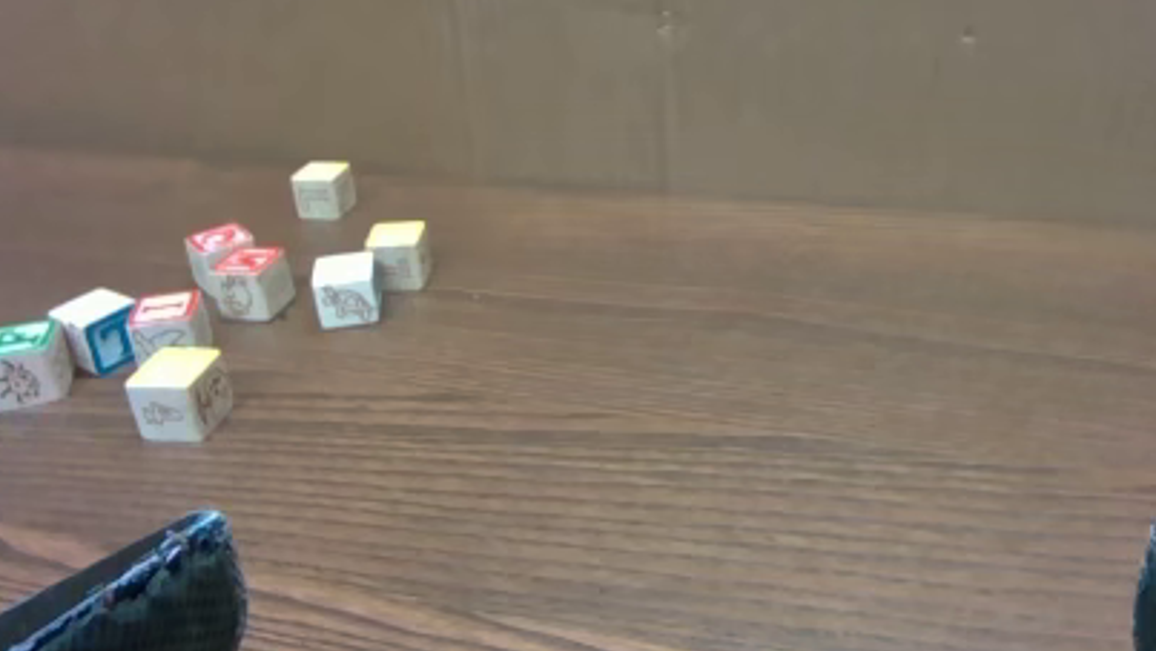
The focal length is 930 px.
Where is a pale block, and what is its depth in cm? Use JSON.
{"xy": [179, 388], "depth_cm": 40.0}
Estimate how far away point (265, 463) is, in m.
0.399
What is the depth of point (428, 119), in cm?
68.1
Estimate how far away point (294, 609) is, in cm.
32.6
